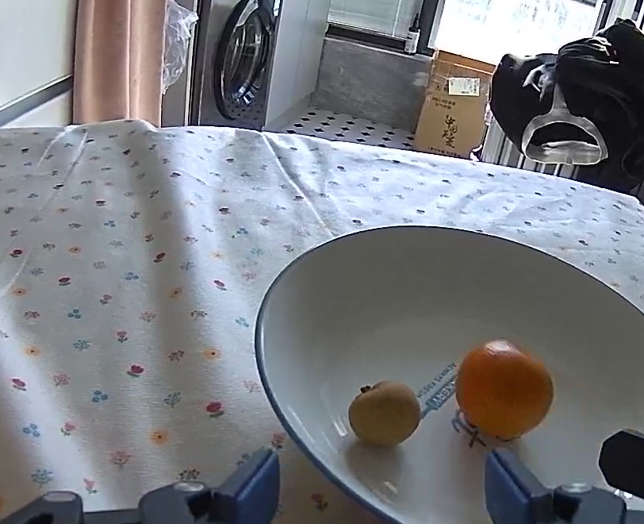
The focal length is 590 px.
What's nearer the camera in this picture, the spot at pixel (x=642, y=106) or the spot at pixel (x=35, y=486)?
spot at pixel (x=35, y=486)
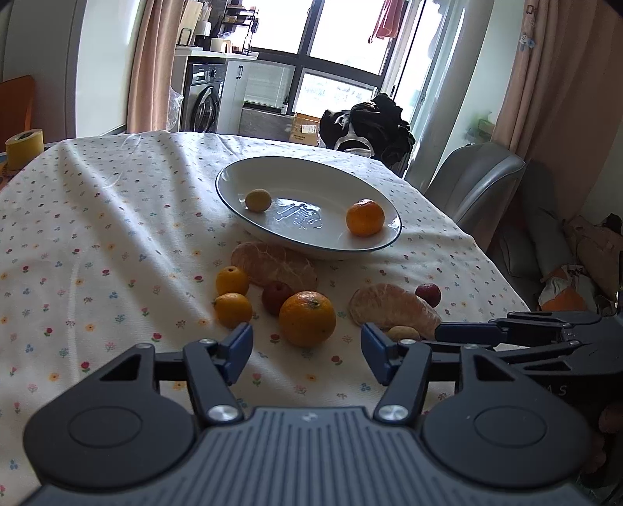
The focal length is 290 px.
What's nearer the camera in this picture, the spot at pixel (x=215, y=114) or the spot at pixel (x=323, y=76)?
spot at pixel (x=215, y=114)
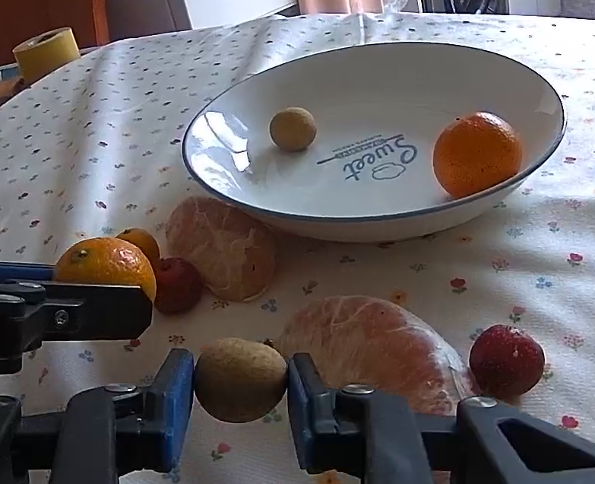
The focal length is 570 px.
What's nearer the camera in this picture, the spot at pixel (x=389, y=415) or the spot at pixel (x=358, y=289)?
spot at pixel (x=389, y=415)
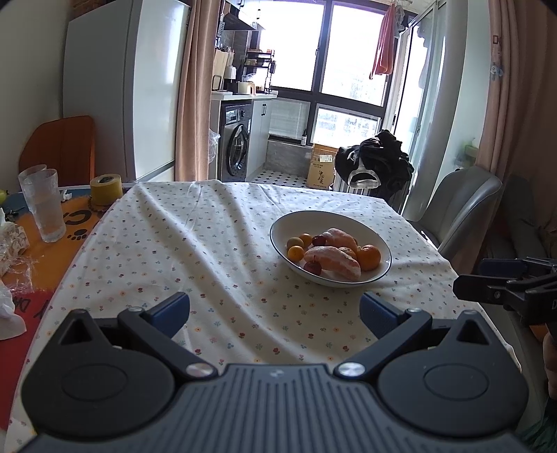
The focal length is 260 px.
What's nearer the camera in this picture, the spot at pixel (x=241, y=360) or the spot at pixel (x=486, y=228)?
spot at pixel (x=241, y=360)
